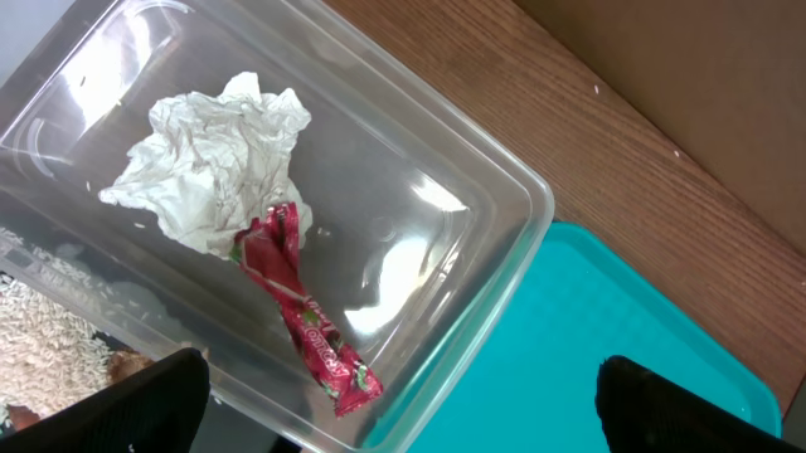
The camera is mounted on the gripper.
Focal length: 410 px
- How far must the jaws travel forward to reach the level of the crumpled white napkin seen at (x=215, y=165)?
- About 17.4 cm
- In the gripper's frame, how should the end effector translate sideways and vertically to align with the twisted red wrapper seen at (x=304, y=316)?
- Left 5.7 cm, down 7.7 cm
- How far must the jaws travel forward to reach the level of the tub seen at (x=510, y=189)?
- About 15.8 cm
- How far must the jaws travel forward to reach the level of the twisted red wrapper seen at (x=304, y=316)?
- About 11.8 cm
